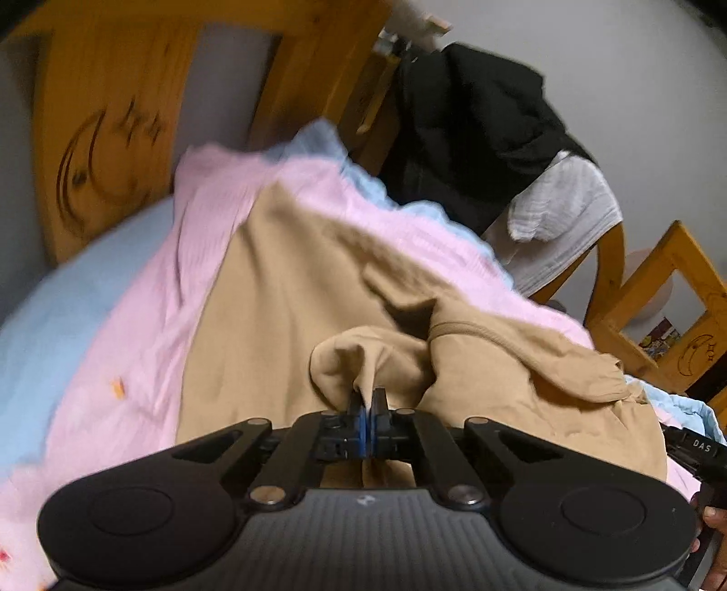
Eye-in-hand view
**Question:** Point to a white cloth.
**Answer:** (559, 214)

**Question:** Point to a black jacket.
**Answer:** (473, 137)

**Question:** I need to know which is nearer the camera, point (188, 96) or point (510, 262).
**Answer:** point (188, 96)

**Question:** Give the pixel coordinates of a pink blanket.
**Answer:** (150, 318)

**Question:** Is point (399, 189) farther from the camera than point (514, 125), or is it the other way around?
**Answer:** point (399, 189)

